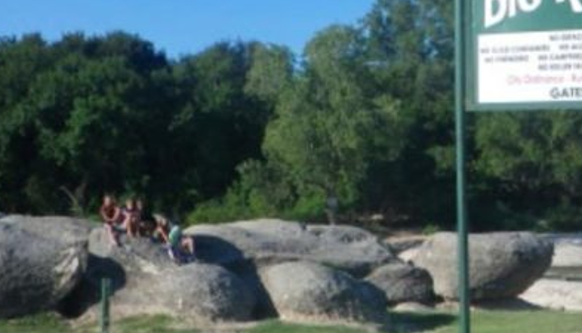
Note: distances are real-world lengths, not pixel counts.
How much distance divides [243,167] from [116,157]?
5765mm

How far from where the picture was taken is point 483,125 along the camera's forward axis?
239 feet

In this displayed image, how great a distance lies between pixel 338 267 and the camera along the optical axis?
2751 cm

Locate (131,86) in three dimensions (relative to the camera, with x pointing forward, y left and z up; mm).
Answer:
(61537, 6625, 3310)

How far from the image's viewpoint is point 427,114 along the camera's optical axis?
231 feet

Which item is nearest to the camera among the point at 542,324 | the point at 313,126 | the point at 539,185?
the point at 542,324

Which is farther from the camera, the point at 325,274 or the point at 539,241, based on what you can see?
the point at 539,241

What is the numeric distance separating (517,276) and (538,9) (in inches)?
785

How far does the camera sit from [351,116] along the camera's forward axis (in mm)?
62609

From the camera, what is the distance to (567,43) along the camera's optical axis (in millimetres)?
9367

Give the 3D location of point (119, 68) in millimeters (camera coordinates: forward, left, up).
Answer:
(62202, 7185, 4086)

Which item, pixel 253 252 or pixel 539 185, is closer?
pixel 253 252

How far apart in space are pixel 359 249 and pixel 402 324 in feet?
13.0

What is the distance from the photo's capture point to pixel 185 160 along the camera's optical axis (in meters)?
64.4

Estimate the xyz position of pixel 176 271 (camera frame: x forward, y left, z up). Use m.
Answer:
(24.51, 1.90, -1.76)

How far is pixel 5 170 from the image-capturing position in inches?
2324

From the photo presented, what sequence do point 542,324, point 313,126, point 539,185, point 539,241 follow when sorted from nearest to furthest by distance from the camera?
1. point 542,324
2. point 539,241
3. point 313,126
4. point 539,185

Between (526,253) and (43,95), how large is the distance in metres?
33.9

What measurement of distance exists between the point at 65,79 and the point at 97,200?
5413 millimetres

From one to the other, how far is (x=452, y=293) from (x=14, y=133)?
33786 millimetres

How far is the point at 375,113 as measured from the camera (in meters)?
63.9

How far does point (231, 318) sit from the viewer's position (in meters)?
23.6

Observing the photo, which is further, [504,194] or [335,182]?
[504,194]
